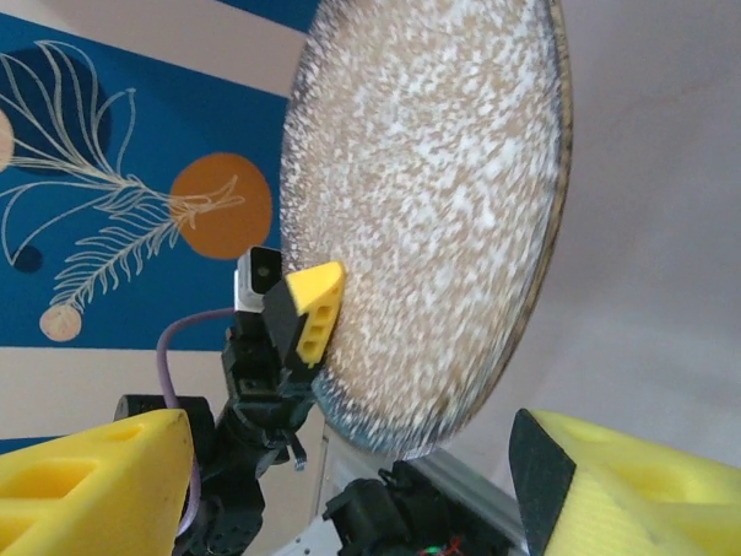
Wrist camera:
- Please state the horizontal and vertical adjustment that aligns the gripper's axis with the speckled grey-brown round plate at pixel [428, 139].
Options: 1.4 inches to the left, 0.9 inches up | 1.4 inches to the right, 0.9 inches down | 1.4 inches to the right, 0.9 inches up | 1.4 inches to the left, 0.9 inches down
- 1.4 inches to the right, 0.9 inches up
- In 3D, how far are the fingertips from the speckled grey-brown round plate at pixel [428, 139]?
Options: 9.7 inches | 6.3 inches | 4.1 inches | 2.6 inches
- 6.3 inches
